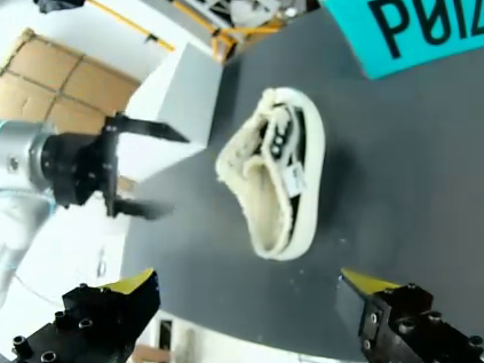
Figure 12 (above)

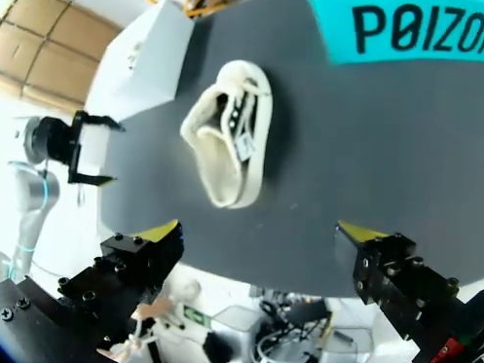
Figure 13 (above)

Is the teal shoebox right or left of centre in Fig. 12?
right
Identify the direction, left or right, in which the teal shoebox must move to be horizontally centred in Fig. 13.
left
